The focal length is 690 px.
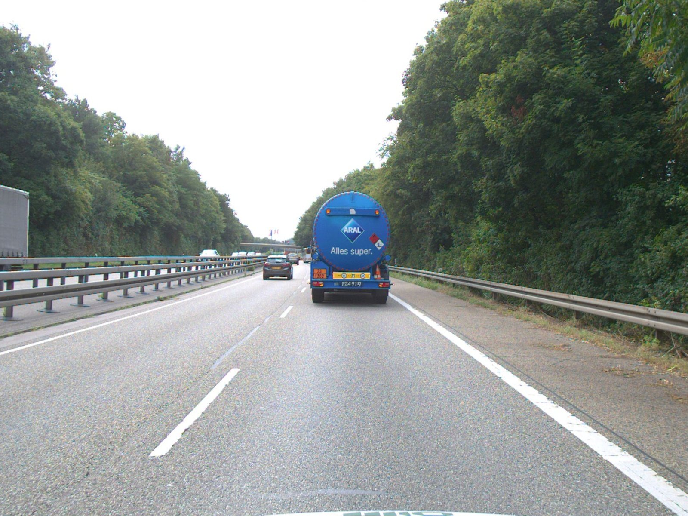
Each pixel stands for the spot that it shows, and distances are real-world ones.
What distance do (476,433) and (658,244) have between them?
44.4 ft

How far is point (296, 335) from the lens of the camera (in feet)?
43.9

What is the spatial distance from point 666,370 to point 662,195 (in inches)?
374

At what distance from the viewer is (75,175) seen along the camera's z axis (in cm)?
6271

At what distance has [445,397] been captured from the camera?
24.8 feet

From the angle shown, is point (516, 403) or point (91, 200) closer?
point (516, 403)

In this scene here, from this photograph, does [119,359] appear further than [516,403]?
Yes

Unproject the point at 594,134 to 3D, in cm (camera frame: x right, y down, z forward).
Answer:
(730, -342, 2003)

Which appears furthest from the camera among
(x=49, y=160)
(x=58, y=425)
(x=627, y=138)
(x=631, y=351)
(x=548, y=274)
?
(x=49, y=160)

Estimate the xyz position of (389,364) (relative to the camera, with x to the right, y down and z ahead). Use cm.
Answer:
(65, 146, 995)

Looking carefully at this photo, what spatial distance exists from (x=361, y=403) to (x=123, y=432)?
2.40 meters

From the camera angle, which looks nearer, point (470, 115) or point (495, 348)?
point (495, 348)

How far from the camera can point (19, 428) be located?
20.2 ft

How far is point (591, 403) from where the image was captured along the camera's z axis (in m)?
7.40

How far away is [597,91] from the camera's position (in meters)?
19.4

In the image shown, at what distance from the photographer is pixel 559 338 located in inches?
526

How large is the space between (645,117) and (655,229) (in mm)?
2926

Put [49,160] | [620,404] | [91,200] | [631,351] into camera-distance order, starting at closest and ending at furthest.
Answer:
1. [620,404]
2. [631,351]
3. [49,160]
4. [91,200]

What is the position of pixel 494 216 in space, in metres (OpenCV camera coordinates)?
(6.50, -1.69, 29.78)

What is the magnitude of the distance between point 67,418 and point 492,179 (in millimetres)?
21467

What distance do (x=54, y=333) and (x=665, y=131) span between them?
1592 cm

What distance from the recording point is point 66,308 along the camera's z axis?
17484mm

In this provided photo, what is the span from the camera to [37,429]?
6164 mm
